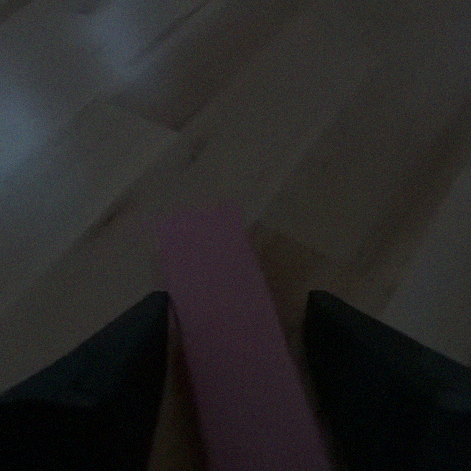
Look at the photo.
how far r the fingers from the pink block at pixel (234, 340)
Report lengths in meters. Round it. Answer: 0.02 m
